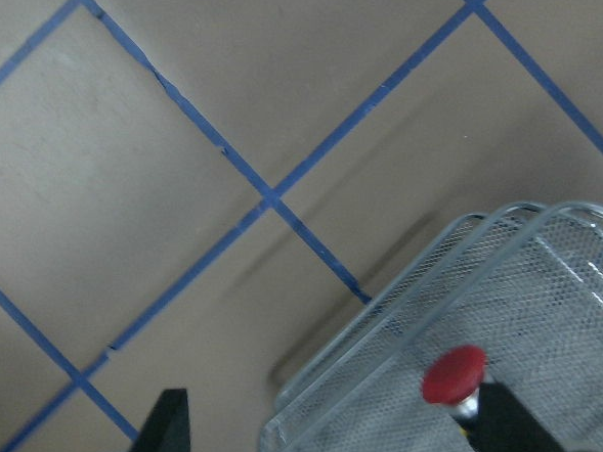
Tell me how far into the scene the point at (481,30) sits, measured from the camera.
[A] 188 millimeters [B] 407 millimeters
[B] 407 millimeters
which one is more distant the point at (477,423) or the point at (19,15)
[A] the point at (477,423) [B] the point at (19,15)
[B] the point at (19,15)
Let me know the depth of the point at (345,129).
[A] 411 millimeters [B] 201 millimeters
[A] 411 millimeters
Give me the range from the camera to the point at (339,44).
[A] 289 millimeters [B] 407 millimeters
[B] 407 millimeters
Guess how far the point at (209,302) is from the lens.
[A] 419 millimeters [B] 205 millimeters
[A] 419 millimeters
depth from camera for the point at (568,423)
[A] 887 millimeters [B] 91 millimeters [C] 195 millimeters [D] 415 millimeters
[D] 415 millimeters
